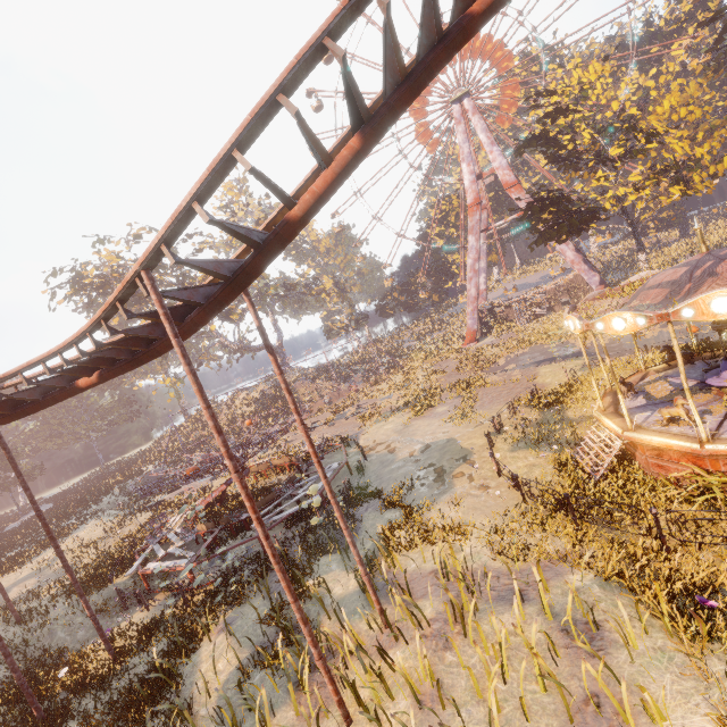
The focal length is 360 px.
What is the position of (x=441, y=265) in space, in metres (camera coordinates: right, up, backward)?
(11.80, 14.90, -55.12)

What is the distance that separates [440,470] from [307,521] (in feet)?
20.5

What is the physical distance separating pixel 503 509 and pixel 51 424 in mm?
77048

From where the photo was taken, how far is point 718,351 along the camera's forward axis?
45.9 ft

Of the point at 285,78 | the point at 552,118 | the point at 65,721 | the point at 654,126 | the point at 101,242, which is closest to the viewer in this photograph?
the point at 285,78

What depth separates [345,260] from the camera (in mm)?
74188

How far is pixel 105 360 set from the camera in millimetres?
9445

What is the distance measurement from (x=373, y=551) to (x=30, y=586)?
23117 mm

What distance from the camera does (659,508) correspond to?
9852 mm

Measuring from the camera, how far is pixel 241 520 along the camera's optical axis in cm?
1758

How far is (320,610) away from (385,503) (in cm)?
495

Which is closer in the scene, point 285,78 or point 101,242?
point 285,78

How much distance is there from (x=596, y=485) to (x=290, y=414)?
39270 mm

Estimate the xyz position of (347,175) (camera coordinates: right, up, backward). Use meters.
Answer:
(-0.27, 3.10, -6.00)

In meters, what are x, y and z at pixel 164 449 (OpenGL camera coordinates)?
(-27.52, -11.84, -50.19)

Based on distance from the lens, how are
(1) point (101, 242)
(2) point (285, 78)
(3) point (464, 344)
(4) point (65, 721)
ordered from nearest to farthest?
1. (2) point (285, 78)
2. (4) point (65, 721)
3. (1) point (101, 242)
4. (3) point (464, 344)

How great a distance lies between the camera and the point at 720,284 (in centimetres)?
930

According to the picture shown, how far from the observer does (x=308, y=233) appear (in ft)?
261

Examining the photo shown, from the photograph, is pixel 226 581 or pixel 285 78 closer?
pixel 285 78

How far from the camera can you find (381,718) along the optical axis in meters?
6.89

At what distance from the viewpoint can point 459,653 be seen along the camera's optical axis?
7051 mm

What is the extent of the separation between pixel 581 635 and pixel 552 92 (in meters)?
31.9

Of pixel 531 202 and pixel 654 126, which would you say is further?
pixel 531 202
